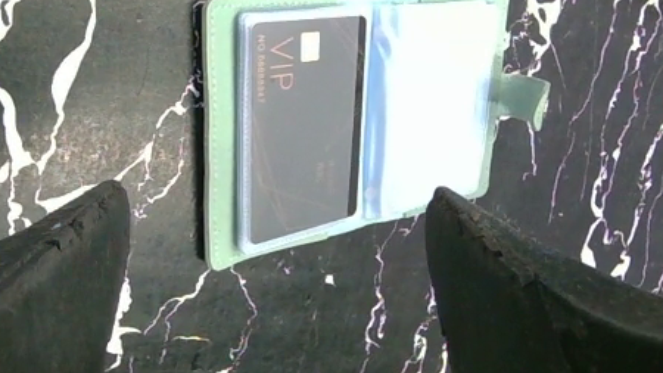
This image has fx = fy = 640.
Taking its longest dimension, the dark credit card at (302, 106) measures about 8 centimetres.
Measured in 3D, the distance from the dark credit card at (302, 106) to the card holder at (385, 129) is 5 centimetres.
